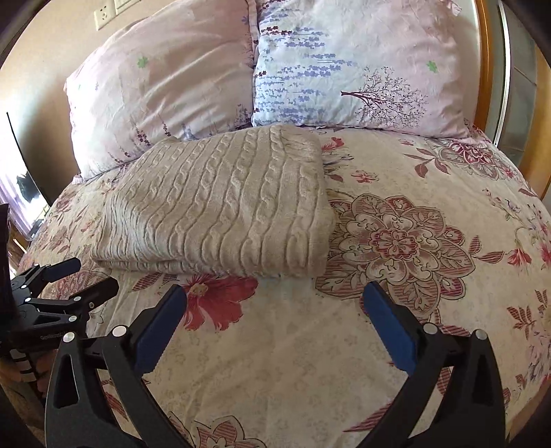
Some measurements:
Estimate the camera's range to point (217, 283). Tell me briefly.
Approximately 6 in.
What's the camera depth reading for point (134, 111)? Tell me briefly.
Close to 12 in.
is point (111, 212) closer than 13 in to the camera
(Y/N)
Y
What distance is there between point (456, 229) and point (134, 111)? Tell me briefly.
Best guess: 20 in.
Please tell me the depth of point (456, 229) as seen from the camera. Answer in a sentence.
Point (456, 229) sits about 6 in away.
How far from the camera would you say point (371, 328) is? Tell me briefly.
About 4 in from the camera.
